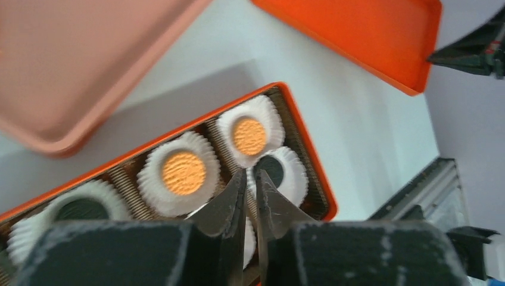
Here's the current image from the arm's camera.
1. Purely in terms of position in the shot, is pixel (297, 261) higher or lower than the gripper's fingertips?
Lower
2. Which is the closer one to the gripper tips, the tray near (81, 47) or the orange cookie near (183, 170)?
The orange cookie
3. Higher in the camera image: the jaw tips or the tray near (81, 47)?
The tray near (81, 47)
